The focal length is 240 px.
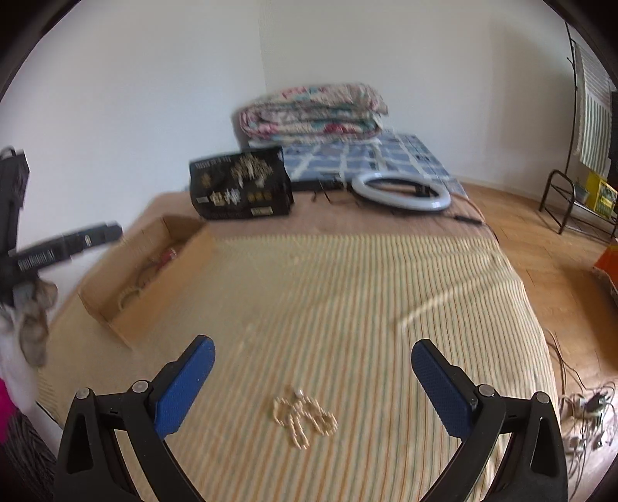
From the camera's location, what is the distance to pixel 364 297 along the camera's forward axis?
0.318 meters

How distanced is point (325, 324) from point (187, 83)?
3.445 ft

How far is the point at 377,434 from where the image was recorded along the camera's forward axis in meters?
0.185

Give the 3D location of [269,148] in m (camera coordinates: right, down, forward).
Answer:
(-0.085, -0.247, 0.443)

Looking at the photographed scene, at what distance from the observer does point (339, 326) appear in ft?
0.943

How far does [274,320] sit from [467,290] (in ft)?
0.938

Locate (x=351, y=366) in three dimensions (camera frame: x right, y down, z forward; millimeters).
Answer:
(45, 109, 248)

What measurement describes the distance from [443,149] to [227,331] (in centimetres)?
174.2

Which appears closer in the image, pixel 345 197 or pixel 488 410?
pixel 488 410

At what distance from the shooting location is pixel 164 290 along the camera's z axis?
1.042ft

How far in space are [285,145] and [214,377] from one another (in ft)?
3.797

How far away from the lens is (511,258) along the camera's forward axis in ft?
2.659

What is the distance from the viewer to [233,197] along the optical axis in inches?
19.56

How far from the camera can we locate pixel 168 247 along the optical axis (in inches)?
17.51

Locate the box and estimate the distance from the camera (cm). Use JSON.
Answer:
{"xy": [154, 293], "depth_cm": 29.7}

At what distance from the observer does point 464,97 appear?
1.026 meters

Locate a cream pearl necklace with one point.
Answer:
[299,407]

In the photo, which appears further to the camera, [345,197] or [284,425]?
[345,197]

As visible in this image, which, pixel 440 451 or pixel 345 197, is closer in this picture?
pixel 440 451
